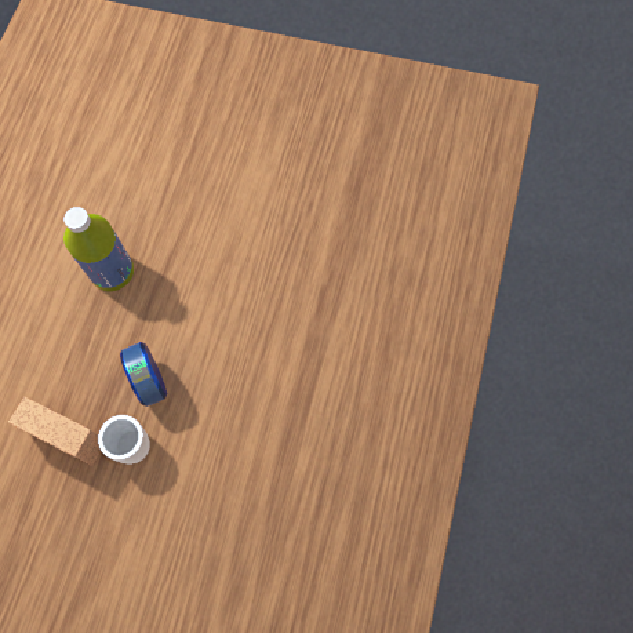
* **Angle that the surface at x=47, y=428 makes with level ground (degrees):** 0
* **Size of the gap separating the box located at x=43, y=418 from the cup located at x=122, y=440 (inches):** 0.3
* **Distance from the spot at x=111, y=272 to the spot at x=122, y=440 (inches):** 9.3
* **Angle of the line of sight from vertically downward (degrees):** 20
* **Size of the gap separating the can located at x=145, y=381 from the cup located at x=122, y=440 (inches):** 0.9
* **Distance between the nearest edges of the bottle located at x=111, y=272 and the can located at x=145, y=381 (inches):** 4.4
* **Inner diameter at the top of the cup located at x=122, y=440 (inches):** 1.9
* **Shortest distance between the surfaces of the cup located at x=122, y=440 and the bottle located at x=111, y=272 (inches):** 8.1
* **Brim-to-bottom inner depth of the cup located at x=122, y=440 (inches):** 2.3
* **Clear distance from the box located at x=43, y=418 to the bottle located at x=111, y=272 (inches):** 7.5
